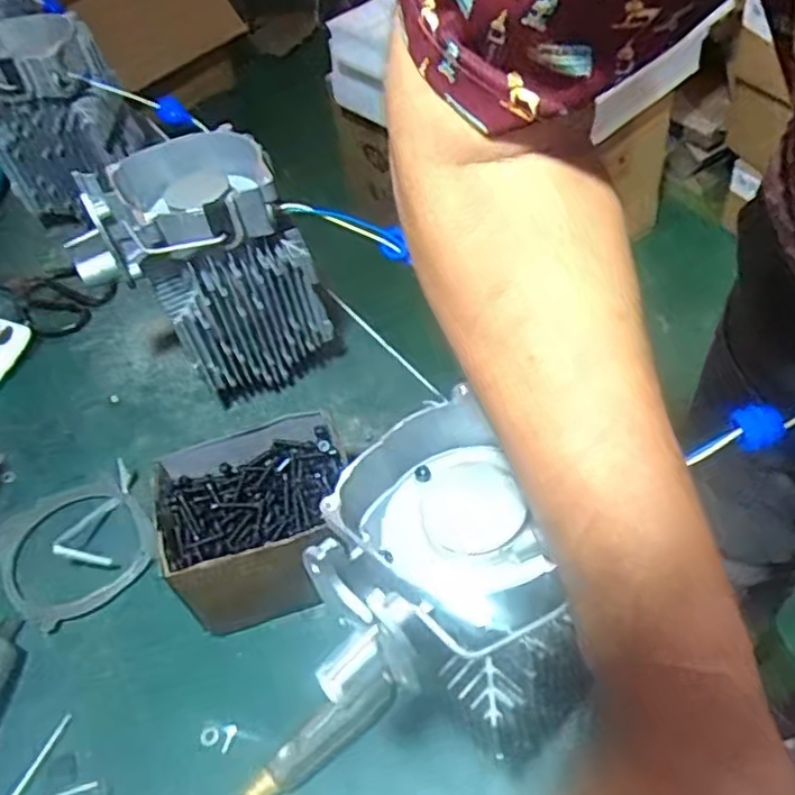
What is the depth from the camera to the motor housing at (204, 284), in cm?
63.0
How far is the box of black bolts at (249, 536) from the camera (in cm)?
54.5
